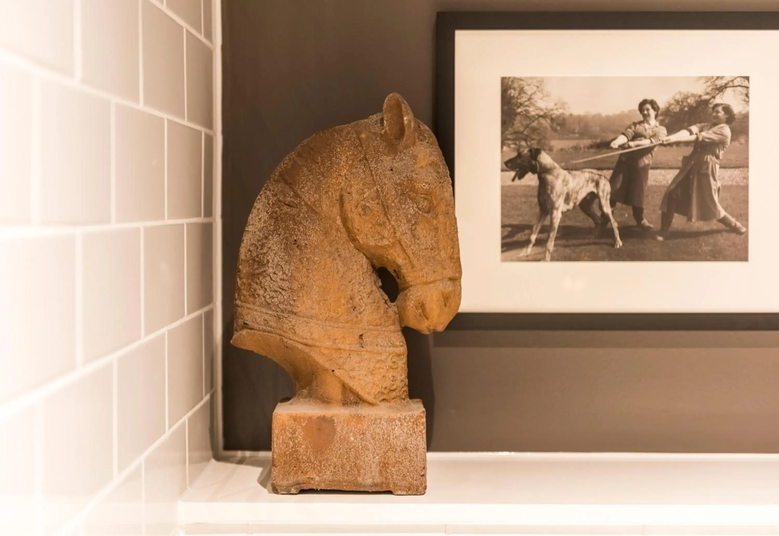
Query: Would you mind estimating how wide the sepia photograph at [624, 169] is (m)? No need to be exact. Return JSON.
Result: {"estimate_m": 0.24}
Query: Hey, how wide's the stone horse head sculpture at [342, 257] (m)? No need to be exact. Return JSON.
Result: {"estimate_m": 0.19}
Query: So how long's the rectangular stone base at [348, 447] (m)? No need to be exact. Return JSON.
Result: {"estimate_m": 0.13}
